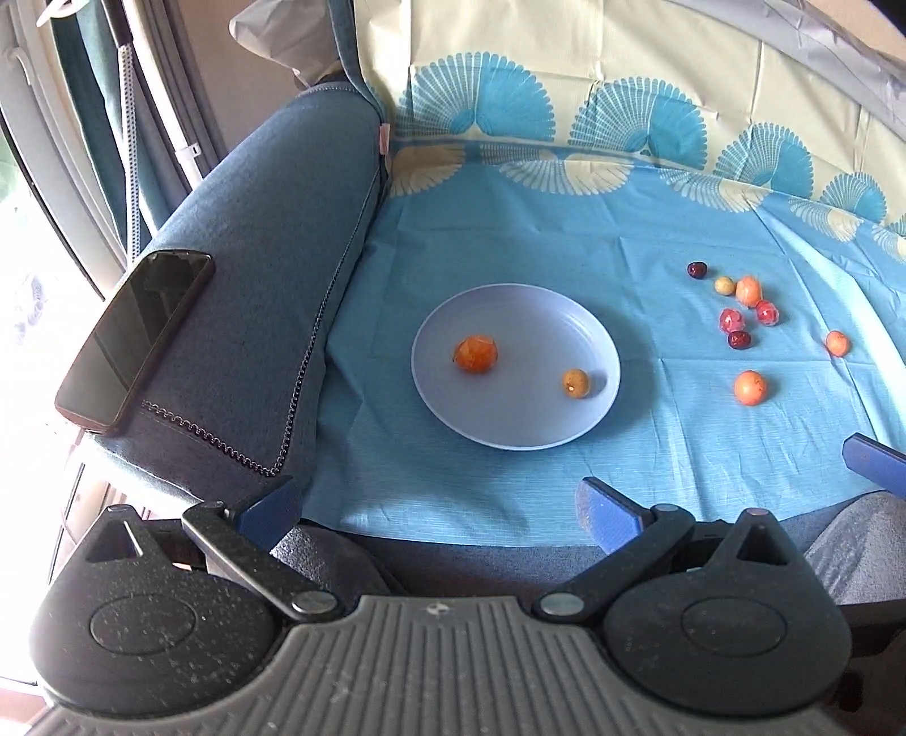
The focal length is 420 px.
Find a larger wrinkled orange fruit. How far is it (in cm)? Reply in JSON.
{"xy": [476, 353], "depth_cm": 38.9}
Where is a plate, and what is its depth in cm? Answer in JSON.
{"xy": [513, 427], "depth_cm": 36.3}
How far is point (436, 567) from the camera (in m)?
0.300
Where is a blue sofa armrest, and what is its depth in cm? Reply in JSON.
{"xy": [266, 294], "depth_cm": 33.0}
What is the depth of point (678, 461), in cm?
33.7
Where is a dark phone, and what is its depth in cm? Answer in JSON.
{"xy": [133, 339], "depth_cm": 23.8}
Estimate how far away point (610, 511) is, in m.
0.109
